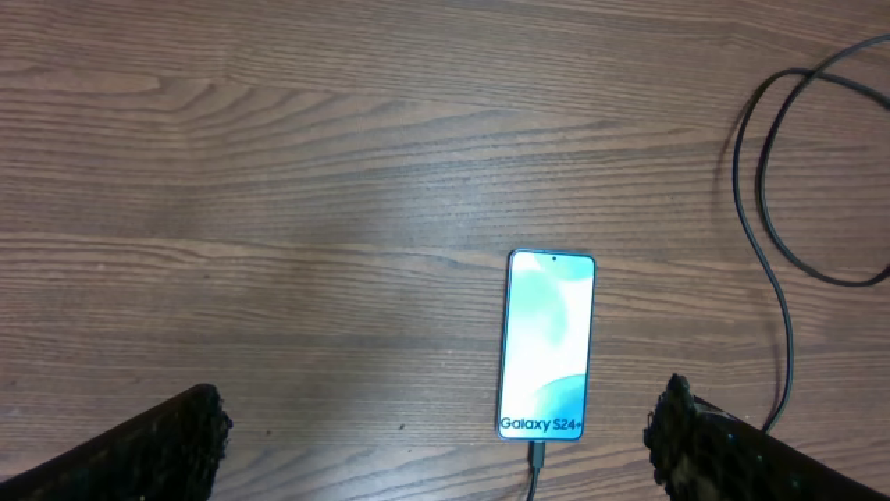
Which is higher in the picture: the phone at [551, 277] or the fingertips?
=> The phone at [551, 277]
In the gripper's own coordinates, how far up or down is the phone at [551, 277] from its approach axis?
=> Down by 11.4 centimetres
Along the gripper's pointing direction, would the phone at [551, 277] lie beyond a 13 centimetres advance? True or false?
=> True
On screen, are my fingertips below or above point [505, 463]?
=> Above
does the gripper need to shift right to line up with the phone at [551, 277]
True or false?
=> True
